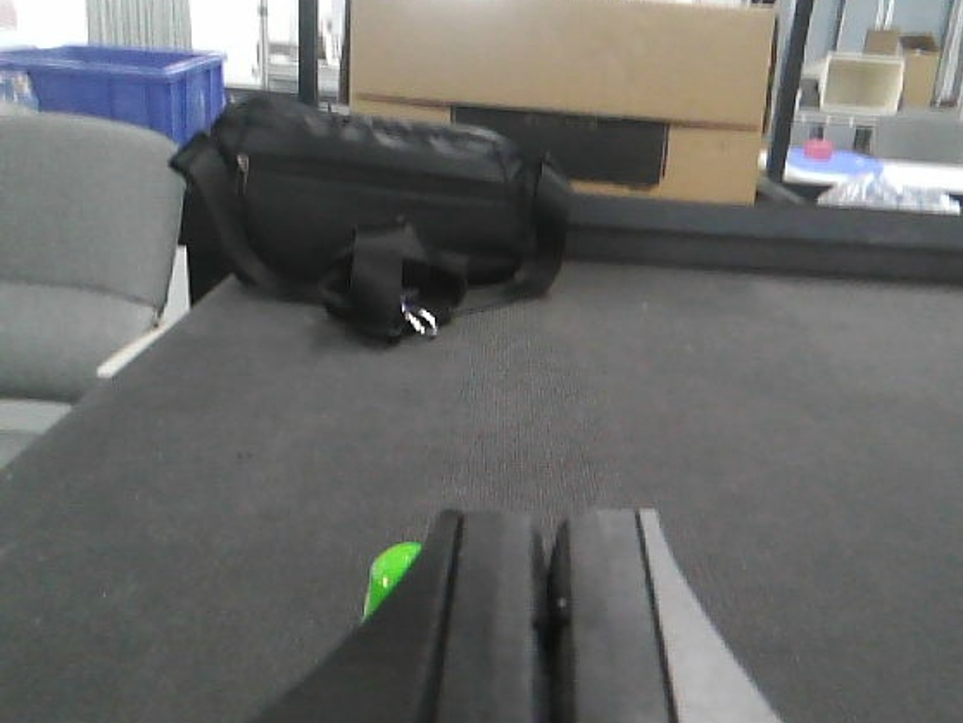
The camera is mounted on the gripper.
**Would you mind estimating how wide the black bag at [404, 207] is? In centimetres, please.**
Probably around 32.6 cm.

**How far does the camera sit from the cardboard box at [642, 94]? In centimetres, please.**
90.9 cm from the camera.

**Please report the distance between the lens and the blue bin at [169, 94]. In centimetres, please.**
Roughly 138.0 cm from the viewpoint.

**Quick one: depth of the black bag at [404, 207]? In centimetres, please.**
Around 77.5 cm.

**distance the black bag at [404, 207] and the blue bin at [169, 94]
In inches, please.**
31.8 in or so.

